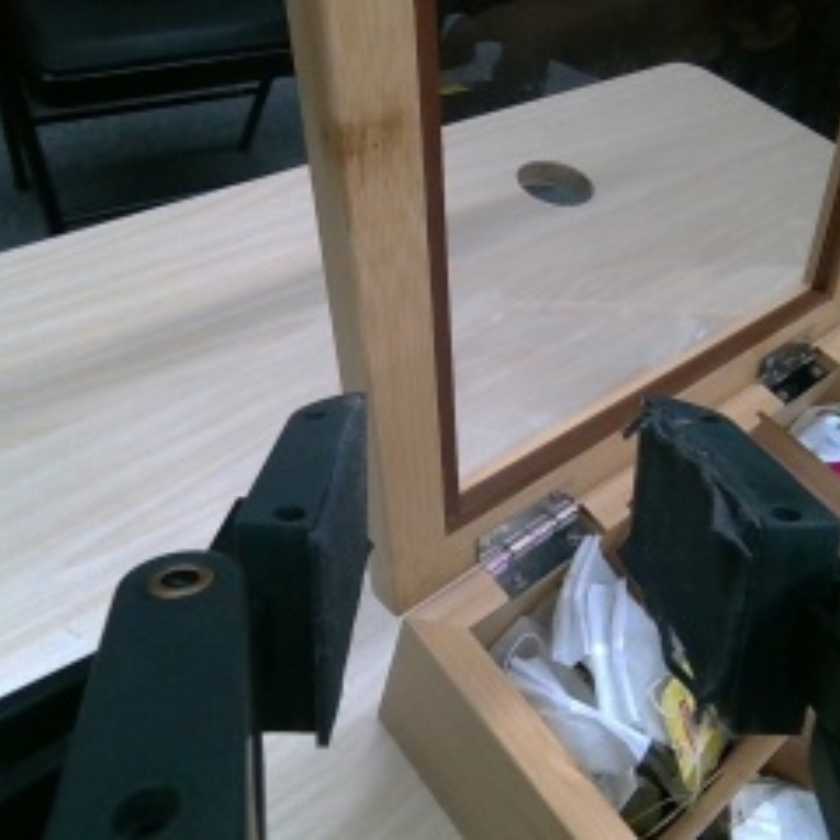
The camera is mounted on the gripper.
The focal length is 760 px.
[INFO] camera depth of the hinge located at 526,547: 21 cm
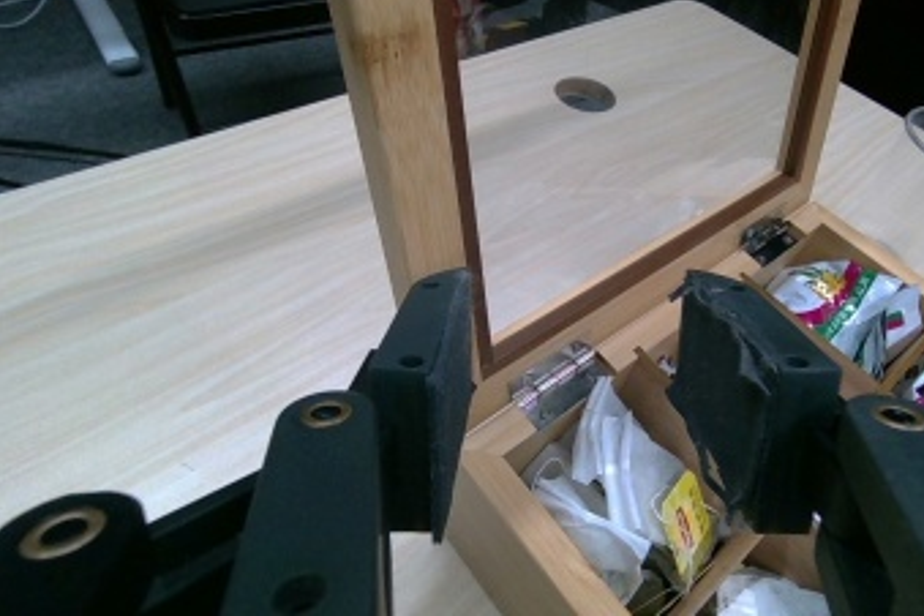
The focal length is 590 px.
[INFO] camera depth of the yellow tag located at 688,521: 20 cm
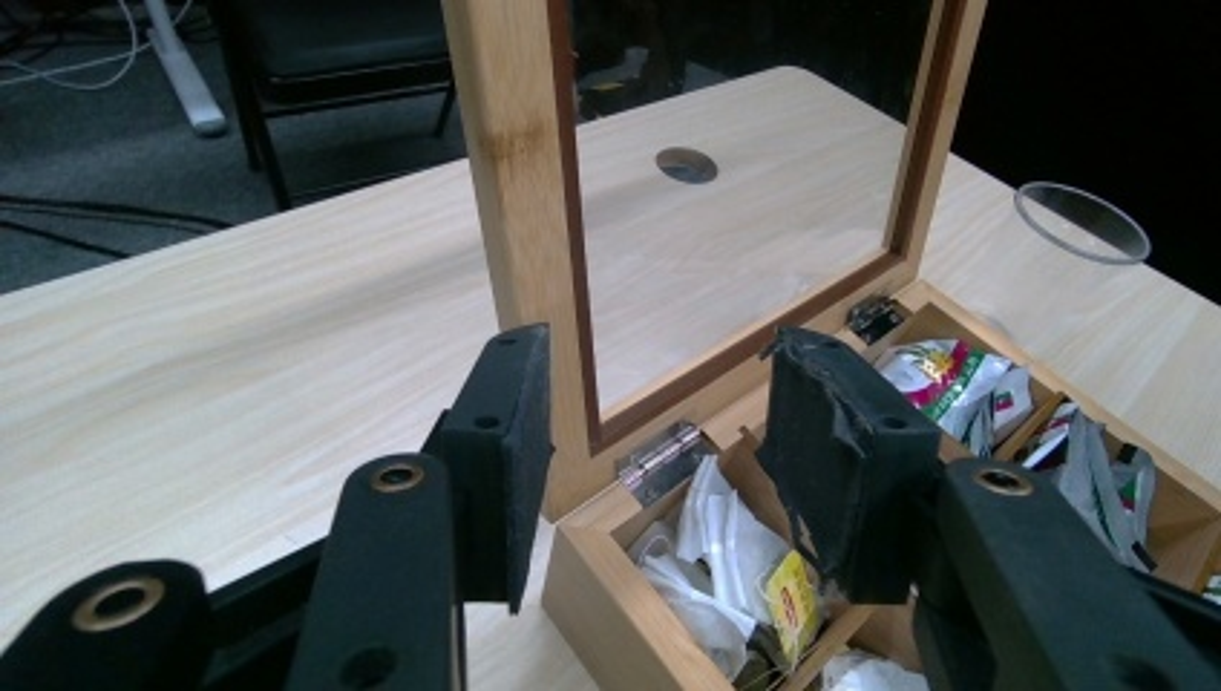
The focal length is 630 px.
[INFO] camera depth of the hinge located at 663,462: 22 cm
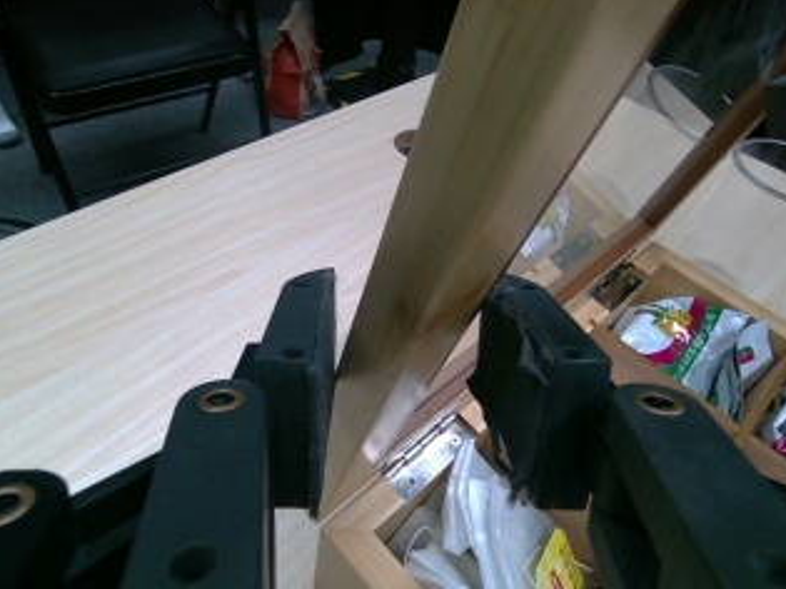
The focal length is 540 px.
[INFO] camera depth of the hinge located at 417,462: 19 cm
